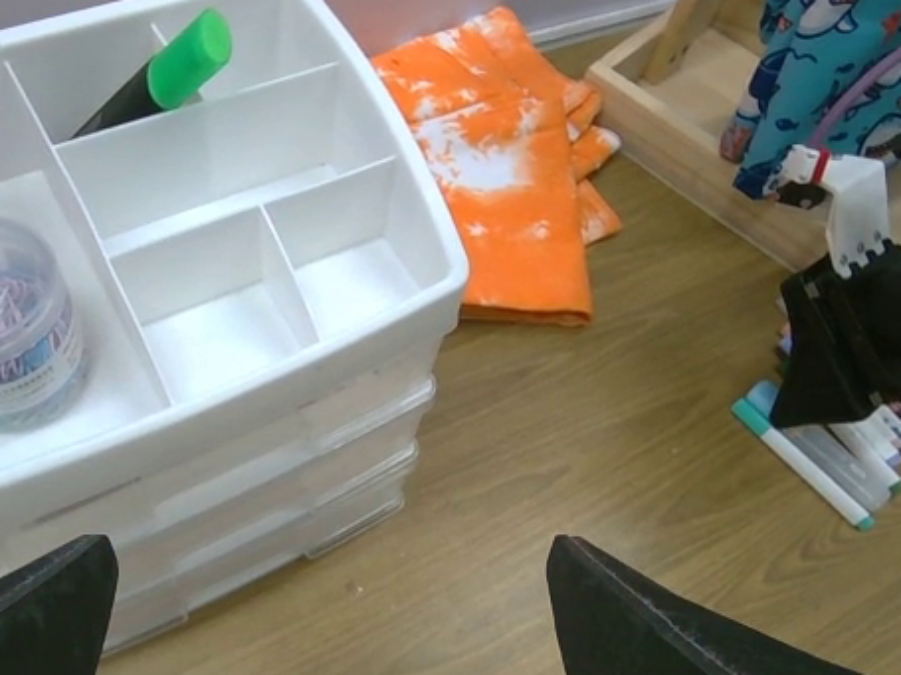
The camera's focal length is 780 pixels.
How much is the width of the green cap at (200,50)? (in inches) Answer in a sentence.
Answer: The estimated width of the green cap at (200,50) is 0.7 inches.
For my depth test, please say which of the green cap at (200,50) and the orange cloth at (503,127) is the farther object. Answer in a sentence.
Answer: Comparing the orange cloth at (503,127) and the green cap at (200,50), the more distant object is the orange cloth.
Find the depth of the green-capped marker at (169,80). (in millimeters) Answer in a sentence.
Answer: Seen from the camera, the green-capped marker at (169,80) lies at a depth of 296 millimeters.
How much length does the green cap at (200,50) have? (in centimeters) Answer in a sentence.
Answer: The overall length of the green cap at (200,50) works out to 4.0 centimeters.
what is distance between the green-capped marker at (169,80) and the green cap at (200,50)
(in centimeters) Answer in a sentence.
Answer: Between the green-capped marker at (169,80) and the green cap at (200,50), the distance is 2.0 centimeters.
